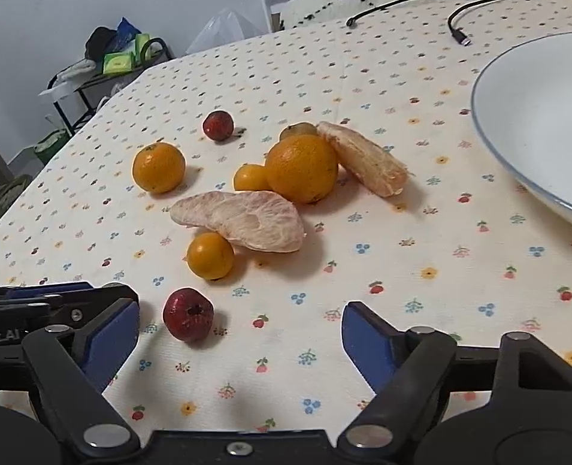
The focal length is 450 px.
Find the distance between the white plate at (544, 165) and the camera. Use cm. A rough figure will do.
Its depth is about 22 centimeters.
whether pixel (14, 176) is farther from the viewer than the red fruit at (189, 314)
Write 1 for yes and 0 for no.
1
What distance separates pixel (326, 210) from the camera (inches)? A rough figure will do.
Close to 10 inches.
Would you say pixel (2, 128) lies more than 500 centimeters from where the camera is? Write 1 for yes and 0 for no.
0
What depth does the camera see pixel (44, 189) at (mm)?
It's about 410 millimeters away.
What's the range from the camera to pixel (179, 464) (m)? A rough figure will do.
Around 0.05 meters.
